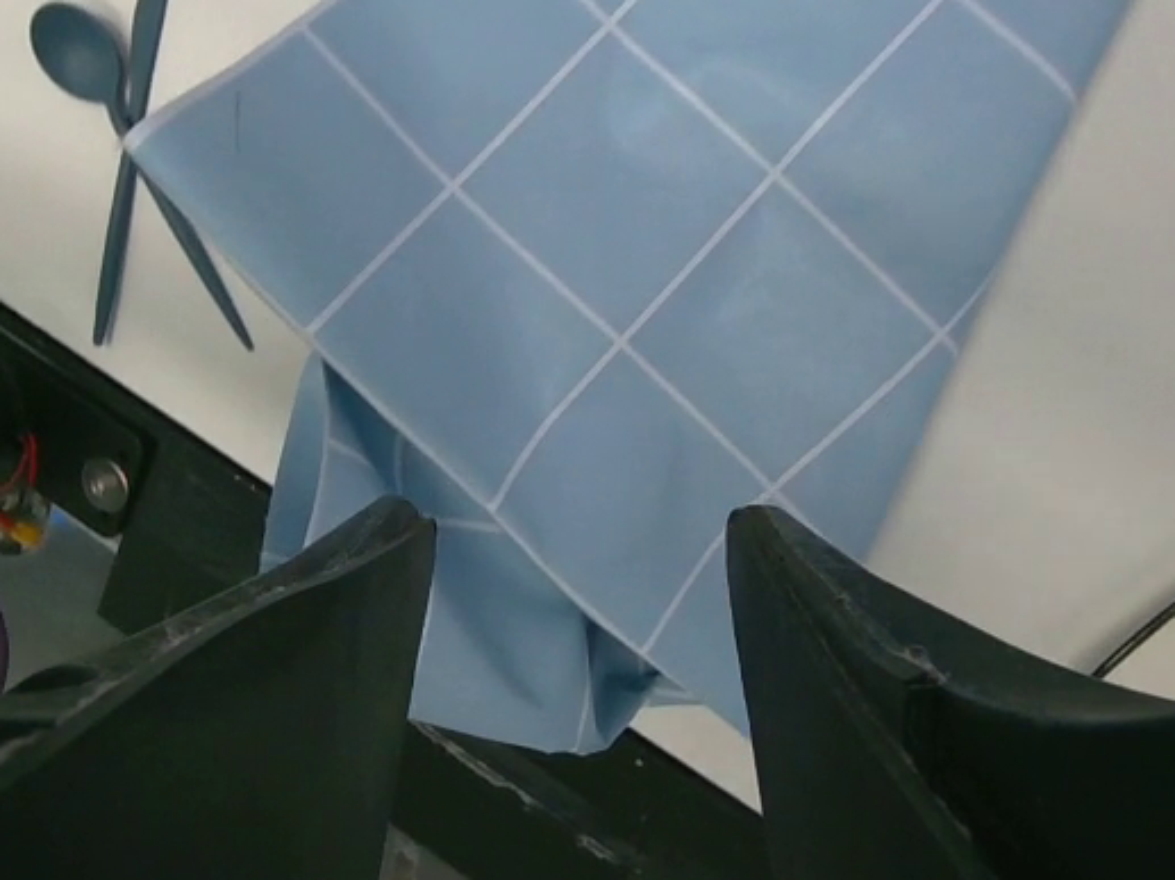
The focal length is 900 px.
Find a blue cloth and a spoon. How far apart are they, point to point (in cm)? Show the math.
Blue cloth: pixel (628, 194), depth ≈ 33.8 cm
Spoon: pixel (78, 51), depth ≈ 41.1 cm
Offset in the image plane ≈ 26.7 cm
Depth offset = 41.1 - 33.8 = 7.3 cm
Total distance = √(offset in the image plane² + depth offset²) = √(26.7² + 7.3²) = 27.7 cm
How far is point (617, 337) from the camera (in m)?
0.331
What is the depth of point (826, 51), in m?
0.326
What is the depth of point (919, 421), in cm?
34.6
